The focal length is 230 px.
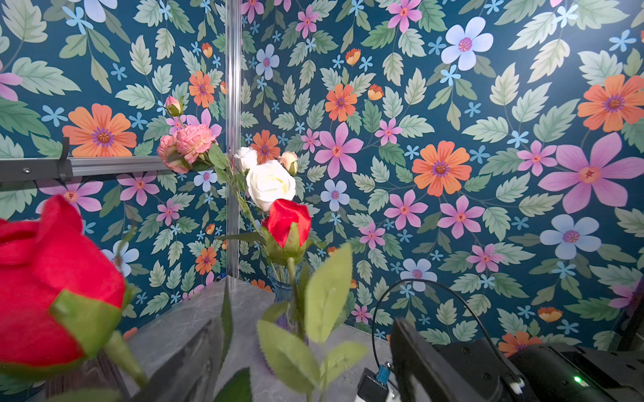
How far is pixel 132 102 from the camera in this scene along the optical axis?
49.7cm

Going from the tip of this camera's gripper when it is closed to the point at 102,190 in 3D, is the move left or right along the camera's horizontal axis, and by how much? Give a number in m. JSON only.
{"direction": "left", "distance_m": 0.442}

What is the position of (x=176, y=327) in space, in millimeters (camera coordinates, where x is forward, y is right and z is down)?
(589, -347, 304)

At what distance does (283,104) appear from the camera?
2.219 feet

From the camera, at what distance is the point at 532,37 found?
423 mm

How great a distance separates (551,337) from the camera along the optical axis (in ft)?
1.64

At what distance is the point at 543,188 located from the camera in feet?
1.51

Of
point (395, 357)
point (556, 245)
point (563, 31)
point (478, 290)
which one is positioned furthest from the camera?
point (478, 290)

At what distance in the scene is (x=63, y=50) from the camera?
39.1 cm

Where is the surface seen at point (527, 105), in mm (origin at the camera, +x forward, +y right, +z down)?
(444, 432, -182)

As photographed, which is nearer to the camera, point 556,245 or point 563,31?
point 563,31

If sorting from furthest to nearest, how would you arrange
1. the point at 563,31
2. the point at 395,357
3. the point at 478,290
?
the point at 478,290
the point at 563,31
the point at 395,357

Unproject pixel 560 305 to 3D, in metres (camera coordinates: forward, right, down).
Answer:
(0.483, 0.542, 0.204)

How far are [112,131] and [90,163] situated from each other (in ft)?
0.29

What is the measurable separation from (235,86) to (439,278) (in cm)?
79.6

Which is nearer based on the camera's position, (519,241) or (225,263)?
(519,241)

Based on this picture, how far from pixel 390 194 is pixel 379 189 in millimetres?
32

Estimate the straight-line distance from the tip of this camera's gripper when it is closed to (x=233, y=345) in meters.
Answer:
0.57

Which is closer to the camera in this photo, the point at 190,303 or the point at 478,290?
the point at 478,290

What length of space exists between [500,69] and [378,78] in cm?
23.8

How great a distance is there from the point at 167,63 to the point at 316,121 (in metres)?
0.39

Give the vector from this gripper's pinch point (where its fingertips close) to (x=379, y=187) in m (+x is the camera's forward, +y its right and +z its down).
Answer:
(0.508, 0.188, -0.091)

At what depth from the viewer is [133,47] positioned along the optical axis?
0.48 meters

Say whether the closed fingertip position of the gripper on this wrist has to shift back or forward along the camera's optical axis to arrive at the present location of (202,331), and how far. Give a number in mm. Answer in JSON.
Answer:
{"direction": "back", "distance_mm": 17}

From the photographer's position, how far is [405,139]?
1.808 ft

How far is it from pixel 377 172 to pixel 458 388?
1.862 ft

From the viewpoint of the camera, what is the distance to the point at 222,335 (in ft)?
0.27
